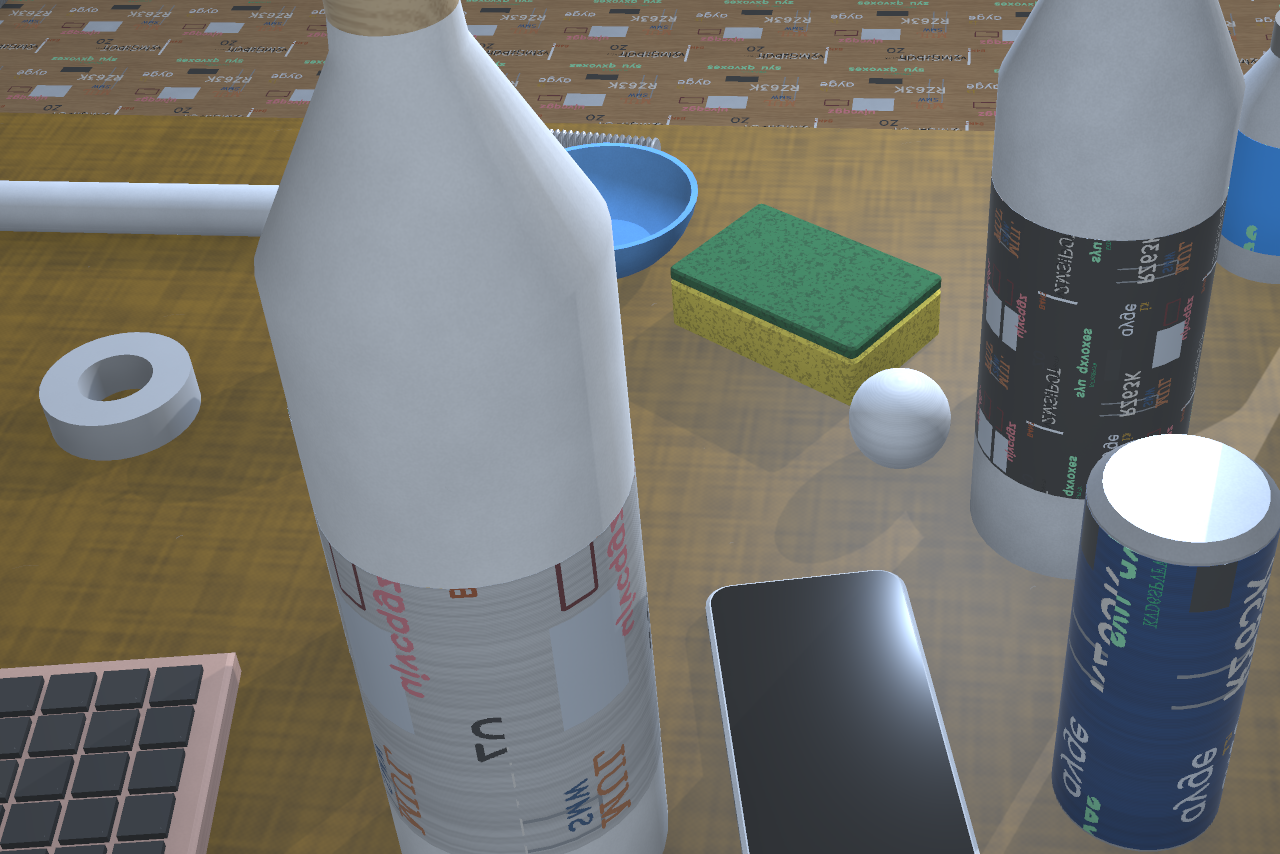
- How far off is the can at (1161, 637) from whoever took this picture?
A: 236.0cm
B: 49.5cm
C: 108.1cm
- B: 49.5cm
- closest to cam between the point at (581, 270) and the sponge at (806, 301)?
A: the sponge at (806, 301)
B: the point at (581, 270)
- B: the point at (581, 270)
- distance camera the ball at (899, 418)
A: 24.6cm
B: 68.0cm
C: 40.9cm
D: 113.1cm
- B: 68.0cm
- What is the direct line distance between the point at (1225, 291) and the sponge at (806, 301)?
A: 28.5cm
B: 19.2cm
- B: 19.2cm
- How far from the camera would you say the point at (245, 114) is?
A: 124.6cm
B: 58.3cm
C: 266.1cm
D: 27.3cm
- C: 266.1cm
